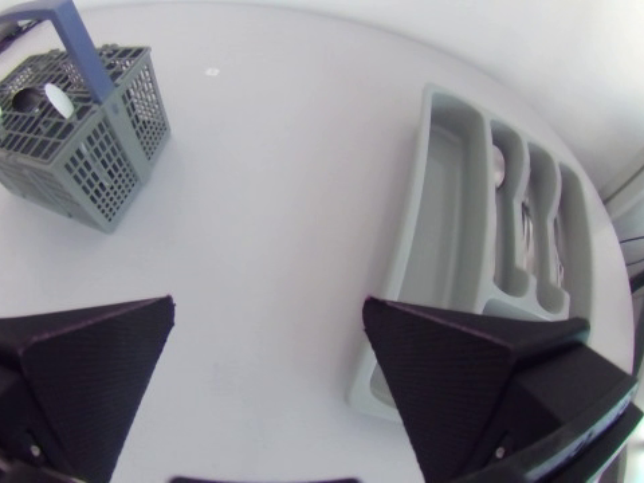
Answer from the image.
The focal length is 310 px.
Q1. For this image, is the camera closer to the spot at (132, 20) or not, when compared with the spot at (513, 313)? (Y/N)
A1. N

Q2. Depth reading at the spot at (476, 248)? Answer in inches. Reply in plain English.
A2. The depth of the spot at (476, 248) is 10.2 inches.

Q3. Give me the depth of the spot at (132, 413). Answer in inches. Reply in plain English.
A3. The camera sees the spot at (132, 413) at a depth of 2.5 inches.

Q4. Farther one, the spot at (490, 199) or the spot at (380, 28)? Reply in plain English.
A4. Given the spot at (490, 199) and the spot at (380, 28), the farther one from the lens is the spot at (380, 28).

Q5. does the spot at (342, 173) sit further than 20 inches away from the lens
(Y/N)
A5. N

